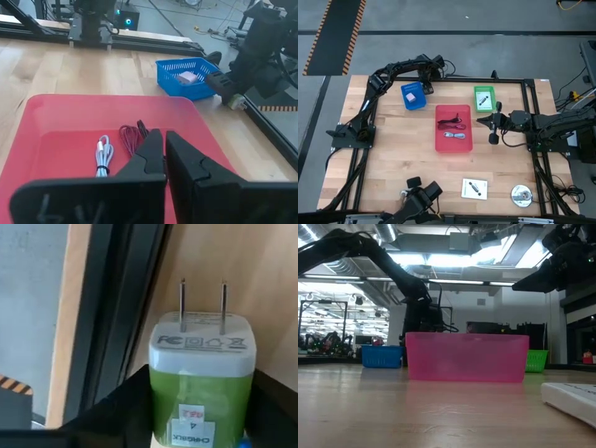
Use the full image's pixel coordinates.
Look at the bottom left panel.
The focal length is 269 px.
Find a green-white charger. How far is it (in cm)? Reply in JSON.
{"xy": [201, 386], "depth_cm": 7.6}
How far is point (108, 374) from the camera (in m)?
0.11
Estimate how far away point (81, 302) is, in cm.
9.5
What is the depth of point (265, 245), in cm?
8.6
